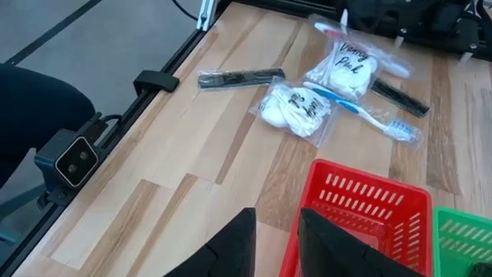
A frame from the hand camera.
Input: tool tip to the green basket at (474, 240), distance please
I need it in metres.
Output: 0.263
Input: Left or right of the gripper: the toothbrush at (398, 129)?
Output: right
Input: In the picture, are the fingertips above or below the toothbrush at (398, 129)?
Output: below
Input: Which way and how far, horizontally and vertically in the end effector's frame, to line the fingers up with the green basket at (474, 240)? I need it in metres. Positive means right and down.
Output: (0.198, 0.103)
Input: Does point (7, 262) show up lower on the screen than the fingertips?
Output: yes
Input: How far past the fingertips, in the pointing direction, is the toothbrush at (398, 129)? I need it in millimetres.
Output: 290
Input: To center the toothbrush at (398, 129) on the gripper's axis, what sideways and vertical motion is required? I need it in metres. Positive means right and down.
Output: (0.186, 0.035)
